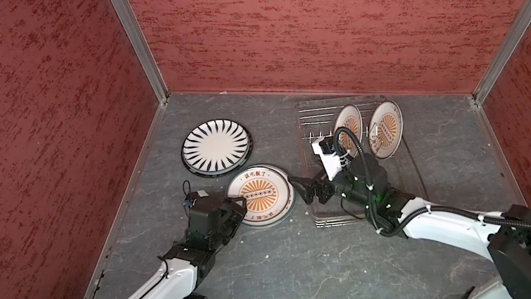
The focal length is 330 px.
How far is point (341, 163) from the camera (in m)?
0.721
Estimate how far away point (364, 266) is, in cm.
85.1
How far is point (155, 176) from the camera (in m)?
1.024
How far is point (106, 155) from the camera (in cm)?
94.3
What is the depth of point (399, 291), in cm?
81.1
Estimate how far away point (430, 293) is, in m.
0.811
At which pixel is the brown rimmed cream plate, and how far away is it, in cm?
(212, 153), 104.0 cm
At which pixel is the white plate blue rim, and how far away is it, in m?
(386, 124), 1.037 m
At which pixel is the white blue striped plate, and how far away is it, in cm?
(214, 147), 106.1 cm
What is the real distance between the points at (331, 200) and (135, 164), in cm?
71.7
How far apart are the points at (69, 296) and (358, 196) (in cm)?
73.0
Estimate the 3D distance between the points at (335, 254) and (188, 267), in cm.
40.2
